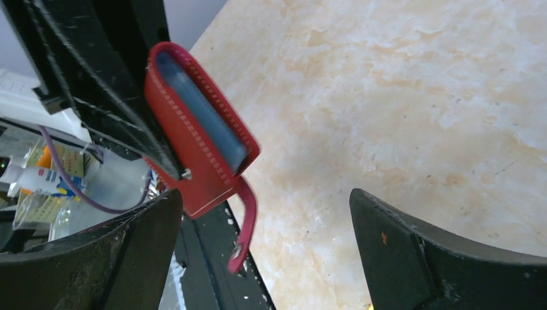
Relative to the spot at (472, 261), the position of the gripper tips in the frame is higher.
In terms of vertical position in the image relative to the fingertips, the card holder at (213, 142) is further up.
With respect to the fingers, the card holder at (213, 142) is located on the left.
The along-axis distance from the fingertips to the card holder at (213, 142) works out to 10 mm.
